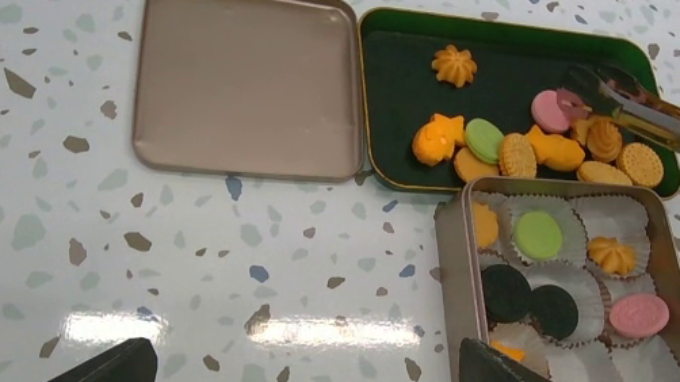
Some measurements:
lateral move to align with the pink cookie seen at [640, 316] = 0.262 metres right
